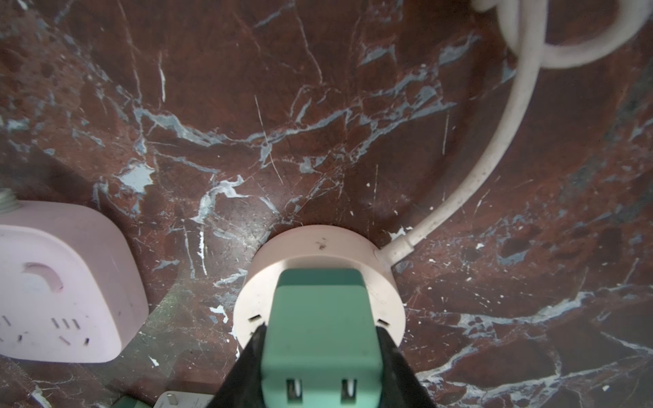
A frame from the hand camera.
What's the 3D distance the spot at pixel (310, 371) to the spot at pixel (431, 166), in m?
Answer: 0.11 m.
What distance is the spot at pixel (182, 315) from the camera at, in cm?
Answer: 17 cm.
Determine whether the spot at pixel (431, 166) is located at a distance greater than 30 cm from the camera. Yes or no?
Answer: No.
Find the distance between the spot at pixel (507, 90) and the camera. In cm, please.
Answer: 11 cm.
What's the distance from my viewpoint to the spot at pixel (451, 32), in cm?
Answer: 10 cm.
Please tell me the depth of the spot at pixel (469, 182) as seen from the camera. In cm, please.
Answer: 11 cm.
